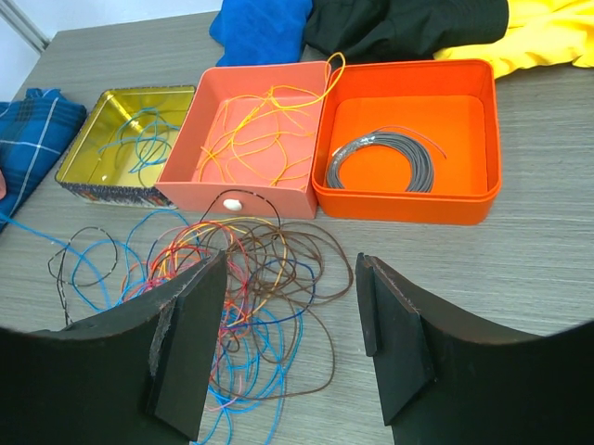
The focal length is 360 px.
the grey coil ahead of fingertips along the gripper's pointing direction - 10.2 inches
remaining stroke from the gripper tips to the orange box at (442, 101) - 13.0 inches
lateral correction for the grey coil - 5.4 inches right
